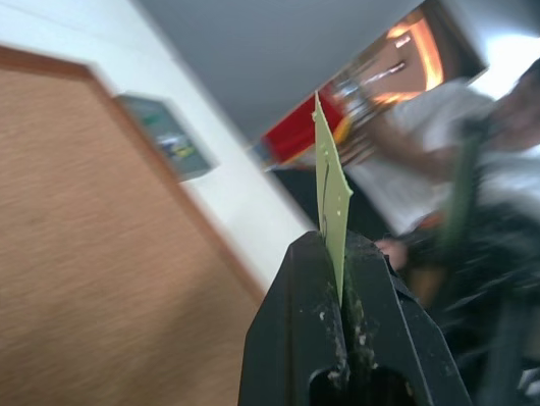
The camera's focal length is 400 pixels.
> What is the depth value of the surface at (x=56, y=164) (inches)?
9.2 inches.
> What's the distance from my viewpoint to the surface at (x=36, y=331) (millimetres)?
159 millimetres.
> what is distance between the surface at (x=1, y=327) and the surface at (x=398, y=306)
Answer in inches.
5.9 inches.
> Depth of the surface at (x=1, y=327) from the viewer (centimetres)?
14.9 centimetres.
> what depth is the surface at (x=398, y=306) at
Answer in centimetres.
6.4 centimetres.
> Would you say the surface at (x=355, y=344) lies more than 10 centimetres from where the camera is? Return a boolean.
False
